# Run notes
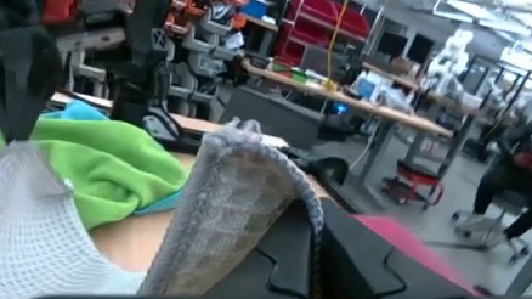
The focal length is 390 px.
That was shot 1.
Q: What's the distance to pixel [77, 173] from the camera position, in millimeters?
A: Close to 444 millimetres.
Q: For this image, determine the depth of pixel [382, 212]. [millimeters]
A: About 3109 millimetres from the camera.
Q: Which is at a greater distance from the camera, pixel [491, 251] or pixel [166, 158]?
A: Pixel [491, 251] is further away.
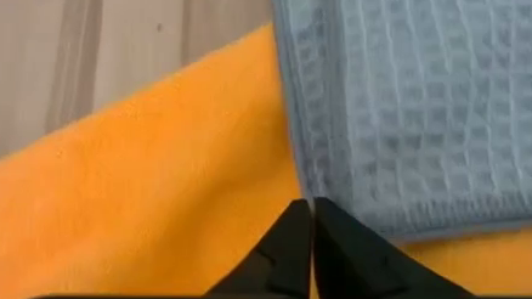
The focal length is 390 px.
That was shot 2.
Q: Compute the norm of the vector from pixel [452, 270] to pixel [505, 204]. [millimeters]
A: Somewhere around 24 millimetres.
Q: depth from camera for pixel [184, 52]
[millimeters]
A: It's about 171 millimetres away.
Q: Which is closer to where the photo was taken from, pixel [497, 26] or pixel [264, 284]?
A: I'd say pixel [264, 284].
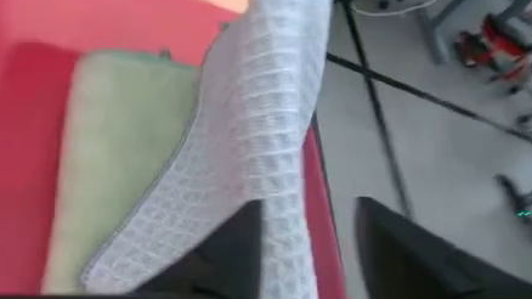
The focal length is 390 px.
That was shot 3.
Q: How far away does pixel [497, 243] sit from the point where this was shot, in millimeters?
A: Depth: 1905 millimetres.
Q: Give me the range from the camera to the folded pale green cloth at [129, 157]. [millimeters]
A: 194 millimetres.
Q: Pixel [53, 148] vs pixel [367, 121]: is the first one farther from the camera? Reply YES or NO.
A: NO
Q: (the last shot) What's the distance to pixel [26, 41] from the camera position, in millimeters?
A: The depth is 252 millimetres.
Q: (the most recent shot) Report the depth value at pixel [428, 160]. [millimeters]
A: Looks like 1996 millimetres.
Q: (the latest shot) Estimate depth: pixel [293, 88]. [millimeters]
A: Somewhere near 145 millimetres.
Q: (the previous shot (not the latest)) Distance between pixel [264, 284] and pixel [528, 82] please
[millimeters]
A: Around 100 millimetres.
